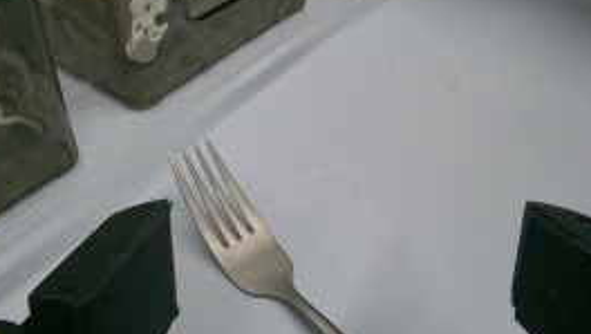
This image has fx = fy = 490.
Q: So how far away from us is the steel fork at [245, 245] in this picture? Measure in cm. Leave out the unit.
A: 18.2
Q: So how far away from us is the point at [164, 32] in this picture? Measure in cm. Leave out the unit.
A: 22.0
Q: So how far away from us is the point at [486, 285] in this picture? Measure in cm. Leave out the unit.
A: 18.3
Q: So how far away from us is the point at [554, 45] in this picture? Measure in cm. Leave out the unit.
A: 32.3
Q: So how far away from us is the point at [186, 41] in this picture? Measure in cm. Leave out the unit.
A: 23.6
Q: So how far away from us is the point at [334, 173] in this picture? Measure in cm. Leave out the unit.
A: 21.8
